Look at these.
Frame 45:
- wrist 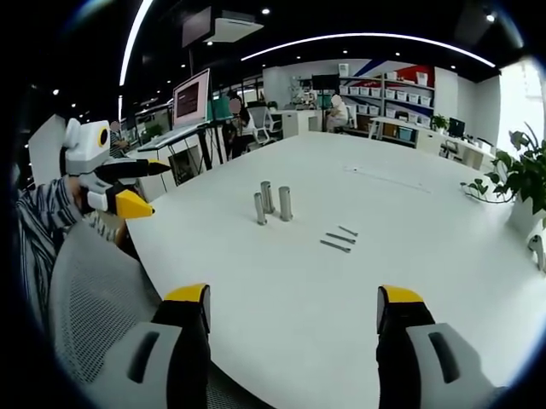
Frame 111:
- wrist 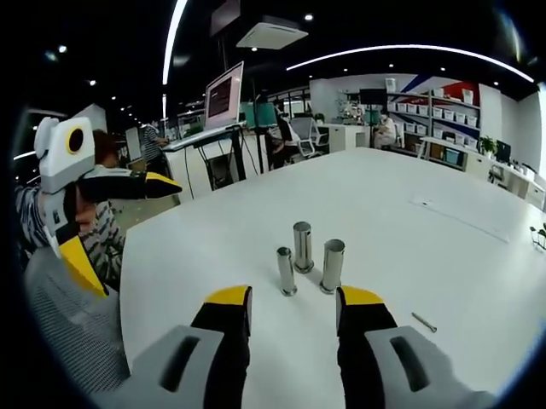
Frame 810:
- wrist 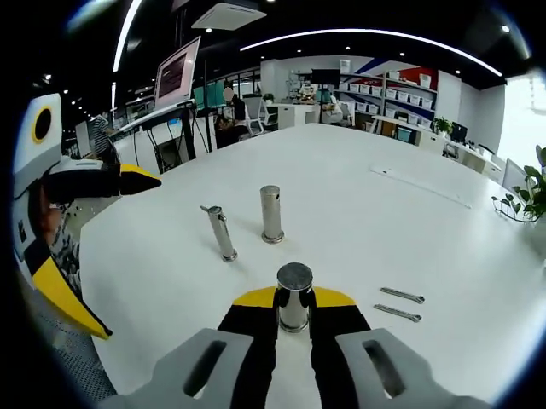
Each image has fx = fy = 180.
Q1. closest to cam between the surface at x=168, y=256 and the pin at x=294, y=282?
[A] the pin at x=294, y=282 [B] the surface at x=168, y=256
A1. A

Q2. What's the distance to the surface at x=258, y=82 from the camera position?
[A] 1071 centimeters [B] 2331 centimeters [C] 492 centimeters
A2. C

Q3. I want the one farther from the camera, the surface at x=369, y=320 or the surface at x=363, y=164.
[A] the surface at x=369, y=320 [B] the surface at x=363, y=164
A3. B

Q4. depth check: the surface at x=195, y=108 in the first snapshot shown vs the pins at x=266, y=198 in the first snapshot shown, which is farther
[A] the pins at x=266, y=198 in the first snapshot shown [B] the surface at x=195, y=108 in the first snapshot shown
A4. B

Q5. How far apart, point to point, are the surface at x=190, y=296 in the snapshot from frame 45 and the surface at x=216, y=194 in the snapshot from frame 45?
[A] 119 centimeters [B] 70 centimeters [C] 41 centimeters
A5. C

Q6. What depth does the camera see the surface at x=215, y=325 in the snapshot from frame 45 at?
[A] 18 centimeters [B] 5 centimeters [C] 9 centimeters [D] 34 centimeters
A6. A

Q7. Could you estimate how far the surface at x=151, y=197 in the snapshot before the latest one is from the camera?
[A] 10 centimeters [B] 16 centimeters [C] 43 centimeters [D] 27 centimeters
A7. B

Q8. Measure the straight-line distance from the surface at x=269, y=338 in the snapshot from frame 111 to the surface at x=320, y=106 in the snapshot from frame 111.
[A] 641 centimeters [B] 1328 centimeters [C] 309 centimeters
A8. A

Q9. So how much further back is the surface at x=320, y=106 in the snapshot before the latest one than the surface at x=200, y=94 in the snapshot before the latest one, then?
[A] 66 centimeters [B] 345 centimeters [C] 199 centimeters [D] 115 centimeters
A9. D

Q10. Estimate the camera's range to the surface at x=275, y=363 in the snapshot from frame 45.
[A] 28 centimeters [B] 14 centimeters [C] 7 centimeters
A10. B

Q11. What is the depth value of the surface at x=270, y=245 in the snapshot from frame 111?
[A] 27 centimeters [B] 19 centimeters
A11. A

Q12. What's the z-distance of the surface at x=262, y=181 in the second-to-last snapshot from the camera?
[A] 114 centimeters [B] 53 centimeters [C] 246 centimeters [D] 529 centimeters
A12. B

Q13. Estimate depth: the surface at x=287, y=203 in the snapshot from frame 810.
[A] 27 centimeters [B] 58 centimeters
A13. A

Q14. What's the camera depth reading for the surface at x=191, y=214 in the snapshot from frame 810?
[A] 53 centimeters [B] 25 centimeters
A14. B

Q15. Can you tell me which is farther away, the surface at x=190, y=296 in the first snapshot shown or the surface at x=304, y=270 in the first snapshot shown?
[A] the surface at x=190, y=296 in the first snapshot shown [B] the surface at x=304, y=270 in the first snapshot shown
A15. B

